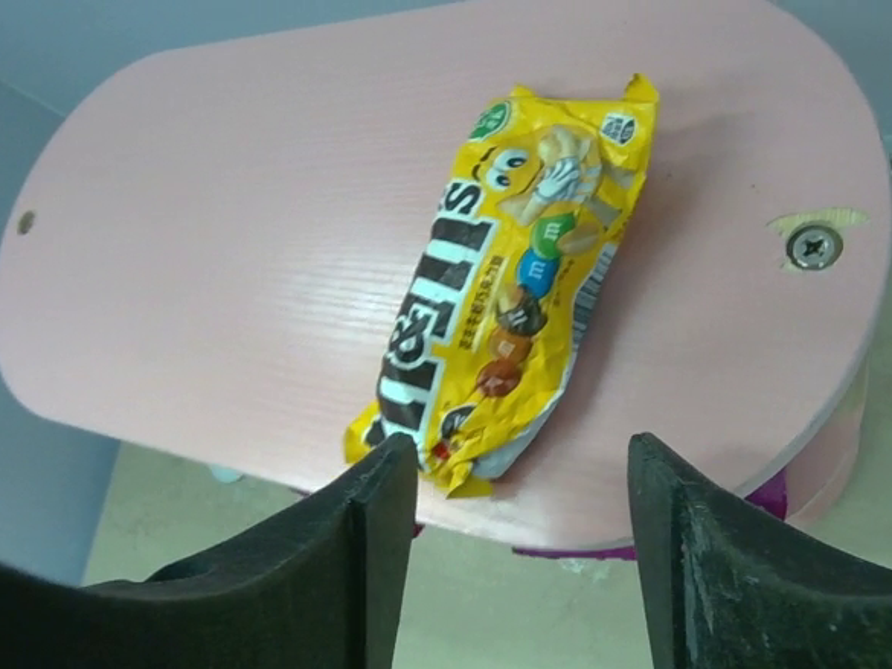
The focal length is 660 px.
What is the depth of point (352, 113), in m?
0.244
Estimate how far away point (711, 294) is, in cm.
17.1
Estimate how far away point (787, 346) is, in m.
0.160
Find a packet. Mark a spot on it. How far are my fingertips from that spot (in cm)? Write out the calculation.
Where the fingertips would meet: at (522, 444), depth ≈ 15.0 cm
Packet: at (555, 156), depth ≈ 16.9 cm
Ahead = object depth - fingertip depth = 16.9 - 15.0 = 1.9 cm
Right of the fingertips ≈ 0.8 cm
Down from the fingertips ≈ -7.1 cm
Straight-line distance = √(ahead² + right² + down²) = √(1.9² + 0.8² + (-7.1)²) = 7.4 cm
